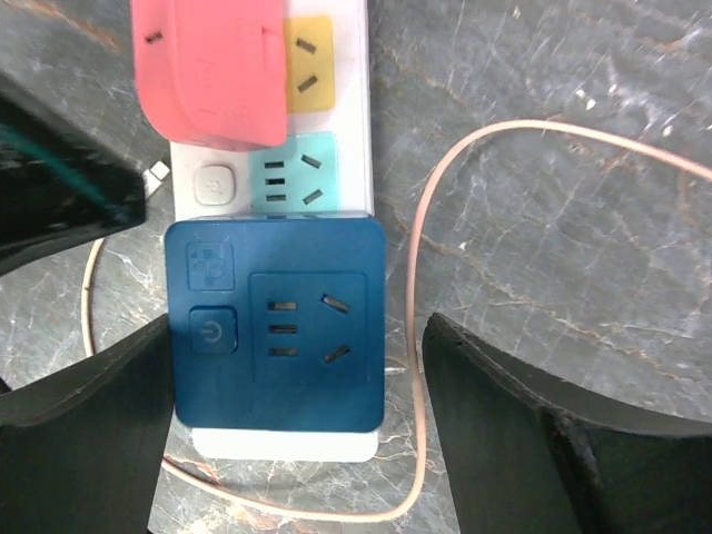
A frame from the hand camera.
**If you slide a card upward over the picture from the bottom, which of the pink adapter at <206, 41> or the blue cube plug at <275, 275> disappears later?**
the pink adapter

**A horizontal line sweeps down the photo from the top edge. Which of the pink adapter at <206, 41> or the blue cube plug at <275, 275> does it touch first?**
the pink adapter

